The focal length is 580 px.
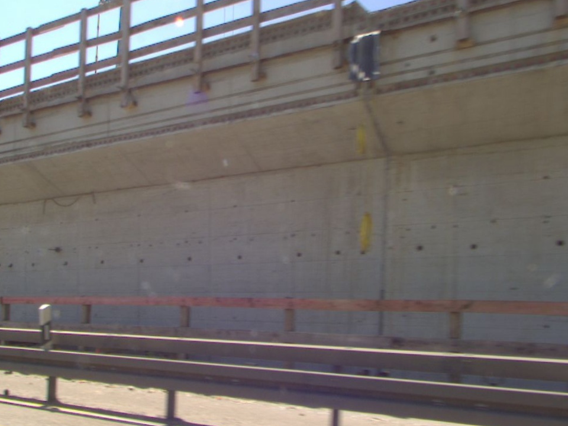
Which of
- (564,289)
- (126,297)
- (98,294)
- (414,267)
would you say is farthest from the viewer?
(98,294)

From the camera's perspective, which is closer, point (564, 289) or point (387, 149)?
point (564, 289)

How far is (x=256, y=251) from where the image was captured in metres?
10.4

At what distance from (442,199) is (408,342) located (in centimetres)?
251

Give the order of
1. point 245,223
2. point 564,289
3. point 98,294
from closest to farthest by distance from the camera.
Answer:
1. point 564,289
2. point 245,223
3. point 98,294

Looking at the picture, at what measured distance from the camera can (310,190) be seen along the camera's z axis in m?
10.1

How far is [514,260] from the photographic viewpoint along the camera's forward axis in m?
8.52

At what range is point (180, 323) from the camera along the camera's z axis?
9.07 m

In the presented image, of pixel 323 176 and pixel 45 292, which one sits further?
pixel 45 292

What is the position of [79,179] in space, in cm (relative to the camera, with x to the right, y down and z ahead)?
(-432, -68, 1207)

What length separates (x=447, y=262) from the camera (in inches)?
351

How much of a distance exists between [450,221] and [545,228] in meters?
1.27

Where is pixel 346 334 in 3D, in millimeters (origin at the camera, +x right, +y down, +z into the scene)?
(1015, 1918, 9481)

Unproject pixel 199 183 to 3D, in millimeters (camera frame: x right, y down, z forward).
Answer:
(-1630, -546, 11174)

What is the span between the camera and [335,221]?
9801 mm

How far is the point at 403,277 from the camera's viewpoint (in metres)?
9.17

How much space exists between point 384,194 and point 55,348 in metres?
5.43

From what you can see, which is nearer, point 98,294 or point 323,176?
point 323,176

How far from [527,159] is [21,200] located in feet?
35.4

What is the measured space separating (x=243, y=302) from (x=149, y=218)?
12.8ft

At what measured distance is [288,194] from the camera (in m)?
10.3

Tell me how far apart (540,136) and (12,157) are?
9.99 metres

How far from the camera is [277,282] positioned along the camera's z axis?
10165 millimetres
